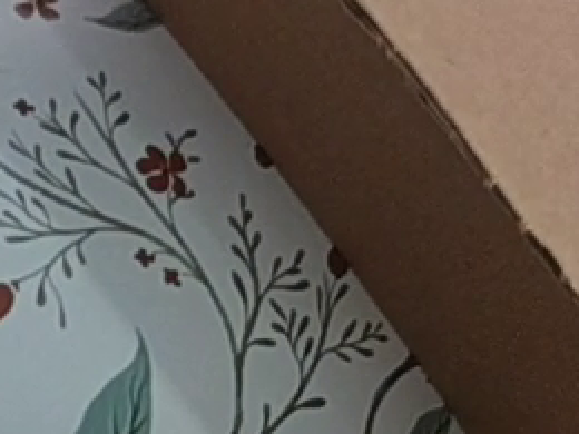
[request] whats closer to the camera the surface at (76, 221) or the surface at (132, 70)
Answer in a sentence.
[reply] Between the surface at (76, 221) and the surface at (132, 70), the lens is nearest to the surface at (76, 221).
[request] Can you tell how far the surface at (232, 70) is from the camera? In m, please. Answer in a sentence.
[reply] The camera's distance to the surface at (232, 70) comes out to 0.174 m.
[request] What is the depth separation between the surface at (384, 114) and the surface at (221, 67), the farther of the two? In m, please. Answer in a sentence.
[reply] The difference in camera distance, the surface at (221, 67) minus the surface at (384, 114), is 0.023 m.
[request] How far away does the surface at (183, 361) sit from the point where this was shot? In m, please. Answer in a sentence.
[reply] The scene depth at the surface at (183, 361) is 0.138 m.
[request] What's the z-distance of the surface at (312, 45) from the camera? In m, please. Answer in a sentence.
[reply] The surface at (312, 45) has a depth from the camera of 0.155 m.
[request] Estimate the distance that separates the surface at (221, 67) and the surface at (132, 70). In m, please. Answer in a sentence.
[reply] Measured point to point, the surface at (221, 67) and the surface at (132, 70) are 0.021 m apart.
